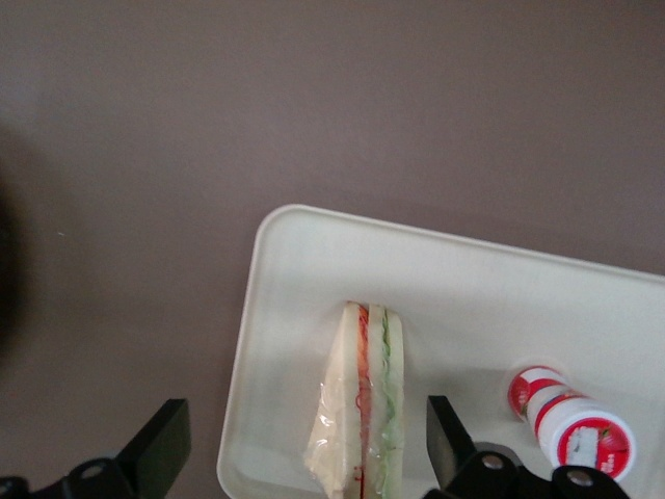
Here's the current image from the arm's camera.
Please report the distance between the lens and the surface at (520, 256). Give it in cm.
33 centimetres
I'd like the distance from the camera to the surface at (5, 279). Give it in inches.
14 inches
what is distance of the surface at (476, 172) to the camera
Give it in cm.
33 centimetres
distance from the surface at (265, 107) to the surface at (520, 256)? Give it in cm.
24 centimetres
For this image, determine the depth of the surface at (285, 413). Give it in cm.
35 centimetres
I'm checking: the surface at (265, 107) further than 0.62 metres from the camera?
No
